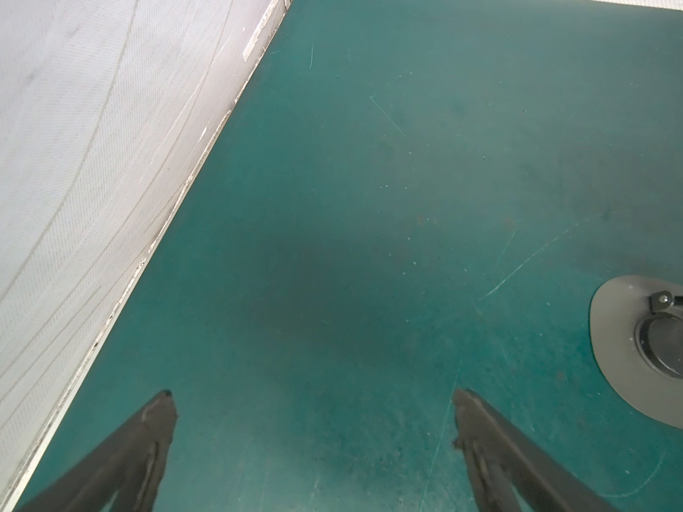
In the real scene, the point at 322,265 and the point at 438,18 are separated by 0.282m, point to point.
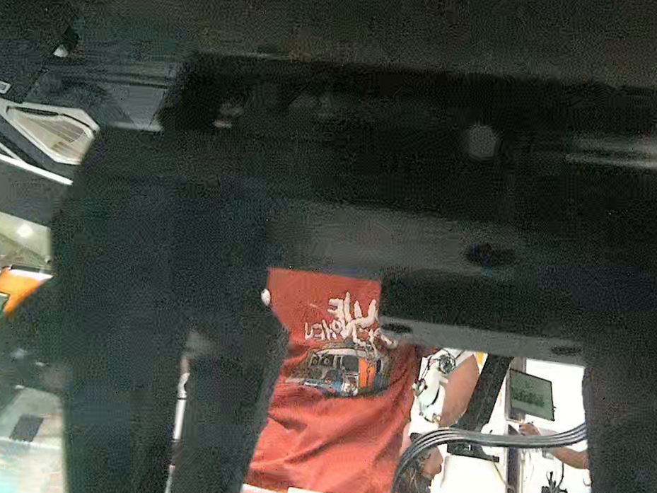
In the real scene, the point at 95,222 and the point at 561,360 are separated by 0.073m, point to point.
